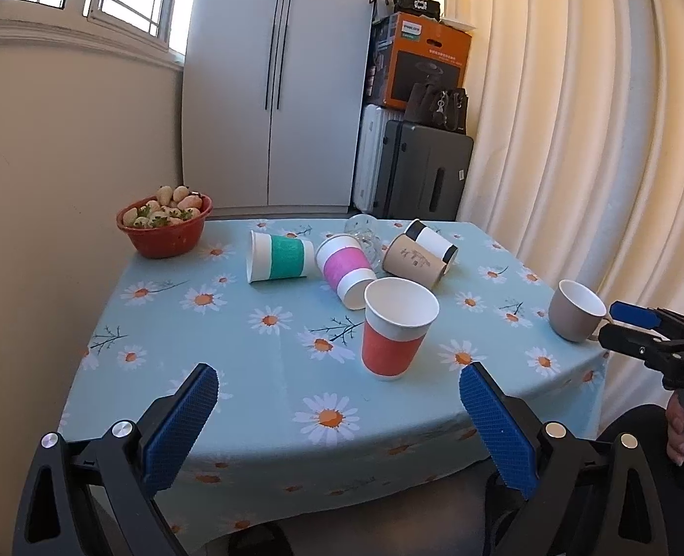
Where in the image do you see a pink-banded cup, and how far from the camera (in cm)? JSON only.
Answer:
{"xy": [346, 271], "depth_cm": 39.3}

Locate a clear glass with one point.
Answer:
(366, 233)

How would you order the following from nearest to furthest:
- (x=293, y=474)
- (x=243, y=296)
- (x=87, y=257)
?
(x=293, y=474)
(x=243, y=296)
(x=87, y=257)

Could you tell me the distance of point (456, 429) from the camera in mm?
292

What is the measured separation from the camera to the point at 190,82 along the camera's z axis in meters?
1.22

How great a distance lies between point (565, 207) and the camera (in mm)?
880

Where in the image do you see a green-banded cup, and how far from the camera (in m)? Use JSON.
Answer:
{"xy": [281, 255], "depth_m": 0.415}

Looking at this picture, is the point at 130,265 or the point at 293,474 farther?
the point at 130,265

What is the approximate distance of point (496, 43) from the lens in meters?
0.95

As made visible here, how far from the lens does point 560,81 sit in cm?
72.9

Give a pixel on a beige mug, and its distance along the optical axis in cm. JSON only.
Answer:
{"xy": [574, 310], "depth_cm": 35.5}

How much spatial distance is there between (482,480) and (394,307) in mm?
608

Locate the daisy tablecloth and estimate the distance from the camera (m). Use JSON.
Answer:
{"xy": [251, 346], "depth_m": 0.332}

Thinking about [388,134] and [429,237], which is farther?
[388,134]

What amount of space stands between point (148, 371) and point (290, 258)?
9.55 inches

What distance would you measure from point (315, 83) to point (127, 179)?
1.10 metres

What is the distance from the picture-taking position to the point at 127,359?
0.28 meters

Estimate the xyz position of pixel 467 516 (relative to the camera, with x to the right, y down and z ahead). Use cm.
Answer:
(28.6, 53.8, 48.3)

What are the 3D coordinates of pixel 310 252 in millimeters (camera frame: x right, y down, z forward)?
(-46, -37, 438)

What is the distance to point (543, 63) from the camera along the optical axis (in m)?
0.77

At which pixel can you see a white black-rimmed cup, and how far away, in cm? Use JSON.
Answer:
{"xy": [432, 241], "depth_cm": 50.1}

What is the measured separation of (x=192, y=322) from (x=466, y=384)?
0.34m

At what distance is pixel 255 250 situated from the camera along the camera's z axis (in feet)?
1.30
